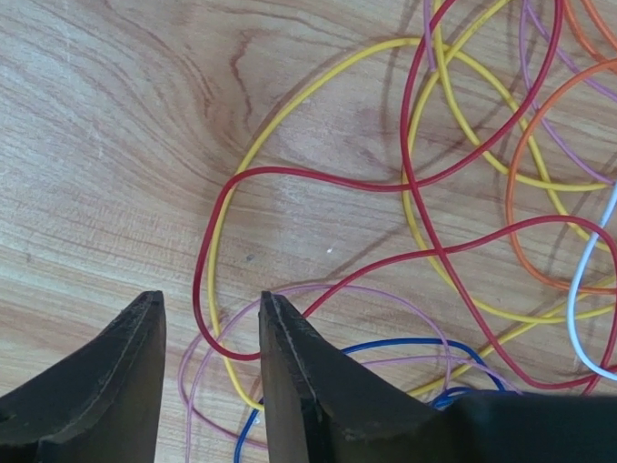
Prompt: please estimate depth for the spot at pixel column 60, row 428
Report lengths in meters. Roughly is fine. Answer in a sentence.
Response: The camera sees the spot at pixel column 60, row 428 at a depth of 0.06 m.

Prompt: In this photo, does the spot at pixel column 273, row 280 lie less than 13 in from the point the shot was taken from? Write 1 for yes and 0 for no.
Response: 1

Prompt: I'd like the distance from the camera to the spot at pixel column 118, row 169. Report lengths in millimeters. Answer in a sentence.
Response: The spot at pixel column 118, row 169 is at a depth of 169 mm.

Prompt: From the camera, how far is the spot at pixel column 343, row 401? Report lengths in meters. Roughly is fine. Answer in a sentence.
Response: Along the camera's viewing axis, the spot at pixel column 343, row 401 is 0.08 m out.

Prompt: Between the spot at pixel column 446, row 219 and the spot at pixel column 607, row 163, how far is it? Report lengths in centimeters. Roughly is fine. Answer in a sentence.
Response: In the real scene, the spot at pixel column 607, row 163 and the spot at pixel column 446, row 219 are separated by 5 cm, point to point.

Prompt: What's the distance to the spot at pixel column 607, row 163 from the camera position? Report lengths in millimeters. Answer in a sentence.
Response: The distance between the lens and the spot at pixel column 607, row 163 is 195 mm.

